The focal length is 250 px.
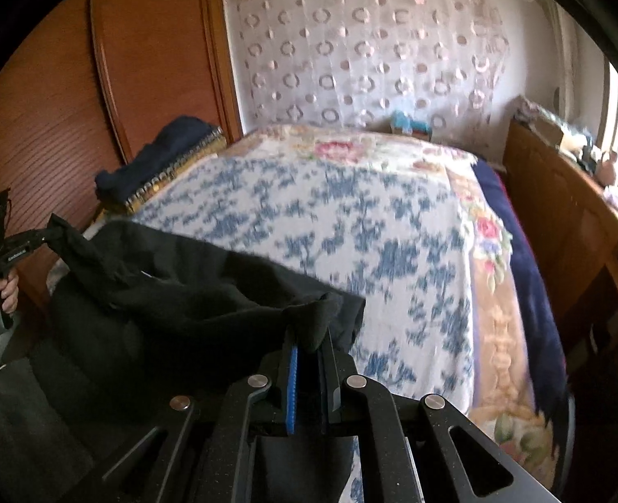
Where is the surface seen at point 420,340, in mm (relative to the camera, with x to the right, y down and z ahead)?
(100, 78, 205)

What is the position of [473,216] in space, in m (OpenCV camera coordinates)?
(0.498, -0.113, 0.665)

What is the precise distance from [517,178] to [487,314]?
162.1cm

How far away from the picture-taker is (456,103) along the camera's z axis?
1.48m

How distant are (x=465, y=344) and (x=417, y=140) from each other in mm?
1385

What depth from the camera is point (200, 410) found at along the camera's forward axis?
62 millimetres

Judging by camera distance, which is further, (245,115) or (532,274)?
(245,115)

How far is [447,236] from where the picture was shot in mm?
304

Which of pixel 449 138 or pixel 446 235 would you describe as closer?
pixel 446 235

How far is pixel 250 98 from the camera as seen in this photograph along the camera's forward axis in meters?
2.02

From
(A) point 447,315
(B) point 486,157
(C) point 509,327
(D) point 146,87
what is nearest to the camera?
(A) point 447,315

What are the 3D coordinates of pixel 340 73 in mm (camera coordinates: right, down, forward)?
(243, -1397, 1663)

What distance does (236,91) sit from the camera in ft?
6.56

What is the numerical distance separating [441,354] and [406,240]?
0.506 feet

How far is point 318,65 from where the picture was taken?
5.456ft

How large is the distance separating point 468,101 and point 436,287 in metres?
1.97

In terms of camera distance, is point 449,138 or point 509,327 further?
point 449,138

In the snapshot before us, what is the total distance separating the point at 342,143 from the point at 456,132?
1.11 m

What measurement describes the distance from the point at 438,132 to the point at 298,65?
4.030ft

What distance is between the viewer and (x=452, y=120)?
1572 millimetres

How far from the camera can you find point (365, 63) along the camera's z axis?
5.072ft

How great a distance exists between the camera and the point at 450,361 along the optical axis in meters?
0.19

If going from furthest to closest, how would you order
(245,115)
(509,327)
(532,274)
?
(245,115)
(532,274)
(509,327)
